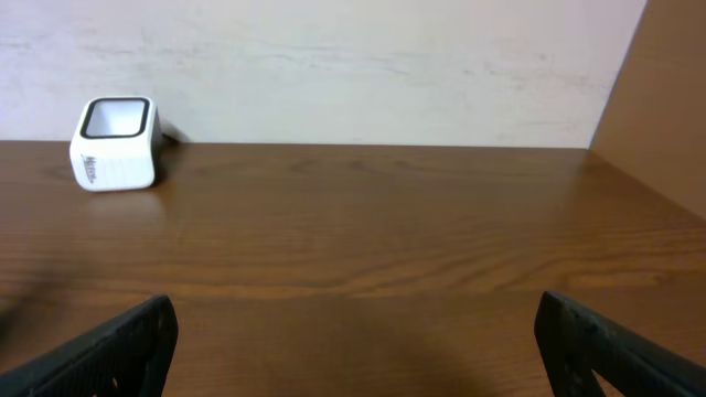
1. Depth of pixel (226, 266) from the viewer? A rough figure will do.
Roughly 0.34 m
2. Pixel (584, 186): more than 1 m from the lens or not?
No
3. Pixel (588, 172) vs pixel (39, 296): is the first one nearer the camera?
No
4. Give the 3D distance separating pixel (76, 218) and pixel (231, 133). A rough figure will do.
Roughly 0.26 m
